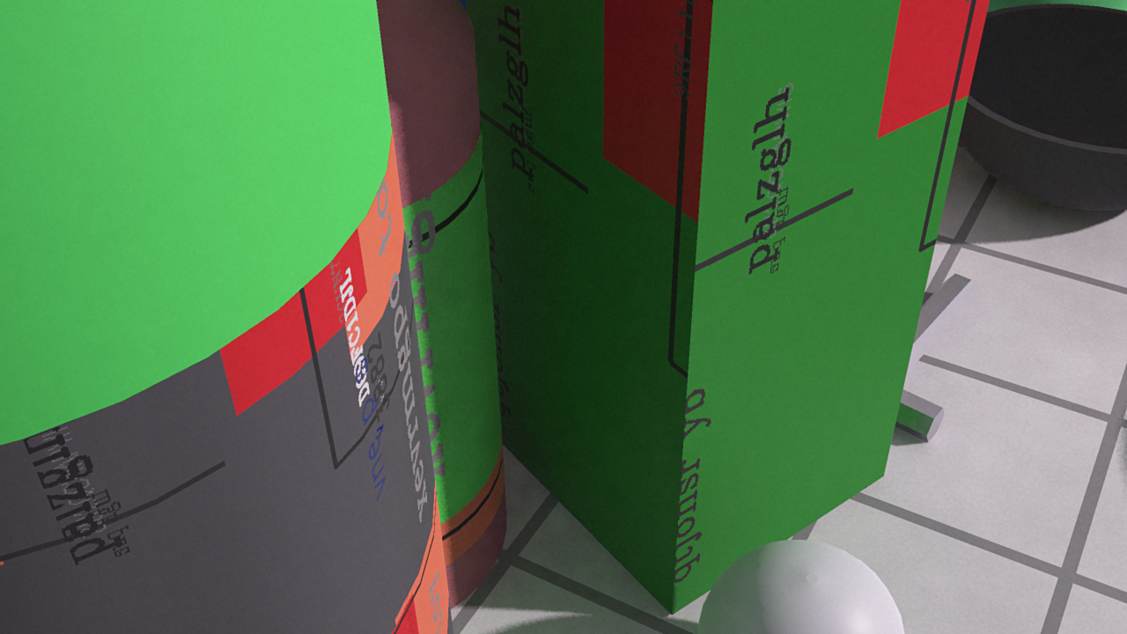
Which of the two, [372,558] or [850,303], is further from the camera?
[850,303]

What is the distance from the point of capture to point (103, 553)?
0.104 metres

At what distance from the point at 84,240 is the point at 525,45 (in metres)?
0.144

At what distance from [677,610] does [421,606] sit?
124 mm

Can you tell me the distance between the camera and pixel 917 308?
0.262m

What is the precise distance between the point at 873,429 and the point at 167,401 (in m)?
0.208

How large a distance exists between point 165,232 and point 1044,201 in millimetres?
337

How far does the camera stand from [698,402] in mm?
228

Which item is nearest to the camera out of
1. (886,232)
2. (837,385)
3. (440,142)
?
(440,142)

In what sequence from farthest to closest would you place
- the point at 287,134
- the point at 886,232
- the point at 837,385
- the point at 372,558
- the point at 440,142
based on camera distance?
the point at 837,385
the point at 886,232
the point at 440,142
the point at 372,558
the point at 287,134

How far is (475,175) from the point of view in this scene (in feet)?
0.711

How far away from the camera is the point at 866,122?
0.702 feet

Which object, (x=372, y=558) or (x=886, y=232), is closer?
(x=372, y=558)

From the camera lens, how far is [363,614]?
13.7 cm

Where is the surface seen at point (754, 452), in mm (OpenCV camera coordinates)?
(39, 28, 251)

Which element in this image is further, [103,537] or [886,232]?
[886,232]

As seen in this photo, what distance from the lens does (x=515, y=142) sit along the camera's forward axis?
239mm

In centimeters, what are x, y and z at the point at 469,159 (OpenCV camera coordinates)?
(-1.6, -2.7, 21.3)

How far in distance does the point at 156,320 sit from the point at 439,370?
133 millimetres

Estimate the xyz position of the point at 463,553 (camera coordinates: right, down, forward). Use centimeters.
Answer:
(-2.1, 5.1, 26.2)

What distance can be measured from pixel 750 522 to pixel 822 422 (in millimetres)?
27

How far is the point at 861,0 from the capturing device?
195 mm

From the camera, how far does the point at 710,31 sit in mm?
178
